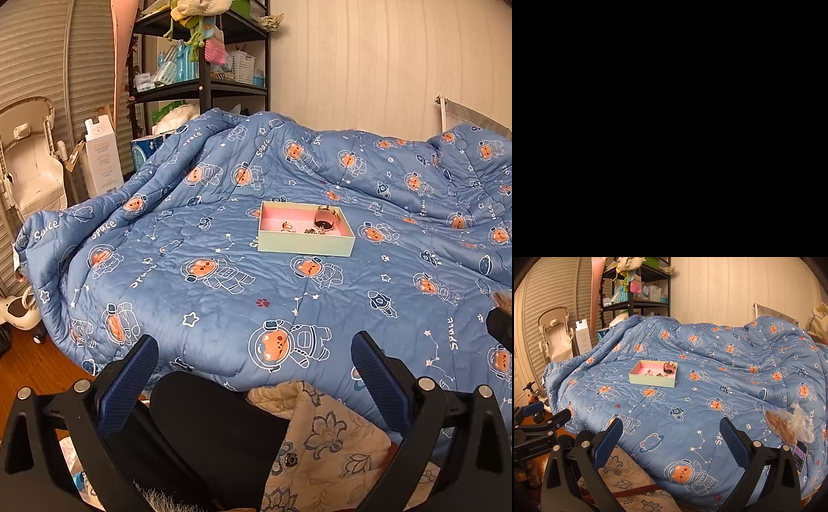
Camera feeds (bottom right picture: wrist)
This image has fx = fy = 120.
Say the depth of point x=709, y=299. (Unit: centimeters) 119.4 centimeters
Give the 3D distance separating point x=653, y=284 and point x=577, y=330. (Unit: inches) 51.2 inches
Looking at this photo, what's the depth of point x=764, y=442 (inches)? 9.7 inches
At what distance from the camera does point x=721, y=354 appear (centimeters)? 69.3 centimeters
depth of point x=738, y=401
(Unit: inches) 16.4 inches
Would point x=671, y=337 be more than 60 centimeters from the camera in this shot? Yep
